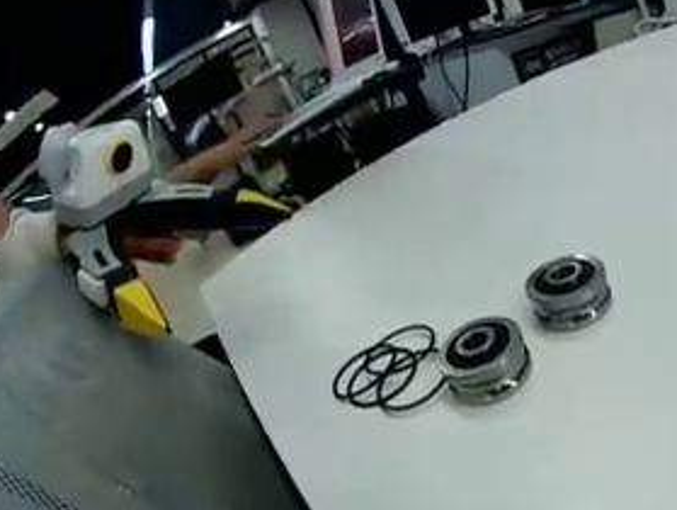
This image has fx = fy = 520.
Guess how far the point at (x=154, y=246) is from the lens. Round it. 41 cm
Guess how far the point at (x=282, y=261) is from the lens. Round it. 56 cm
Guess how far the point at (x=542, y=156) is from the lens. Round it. 45 cm
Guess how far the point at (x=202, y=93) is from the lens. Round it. 384 cm
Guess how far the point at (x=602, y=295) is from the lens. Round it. 22 cm
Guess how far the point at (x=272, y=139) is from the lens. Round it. 86 cm
